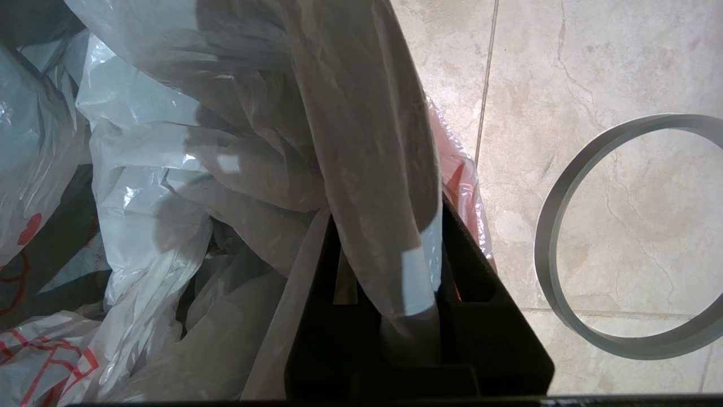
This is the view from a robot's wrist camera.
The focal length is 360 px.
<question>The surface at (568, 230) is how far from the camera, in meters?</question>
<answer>0.315</answer>
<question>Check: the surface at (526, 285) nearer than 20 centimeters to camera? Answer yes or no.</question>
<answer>No</answer>
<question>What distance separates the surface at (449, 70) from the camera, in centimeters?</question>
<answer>29.5</answer>
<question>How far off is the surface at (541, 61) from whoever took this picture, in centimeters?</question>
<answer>29.8</answer>
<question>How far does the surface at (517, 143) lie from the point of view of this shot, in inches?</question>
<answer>12.1</answer>
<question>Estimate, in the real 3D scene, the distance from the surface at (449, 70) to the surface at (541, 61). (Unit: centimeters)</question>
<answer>7.8</answer>
